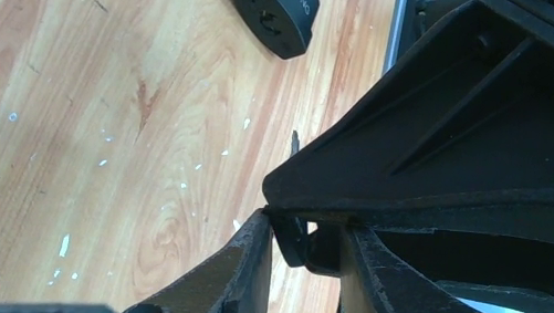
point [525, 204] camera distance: 9.4 cm
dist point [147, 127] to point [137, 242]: 5.4 cm
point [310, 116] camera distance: 33.9 cm
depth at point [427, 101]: 12.7 cm
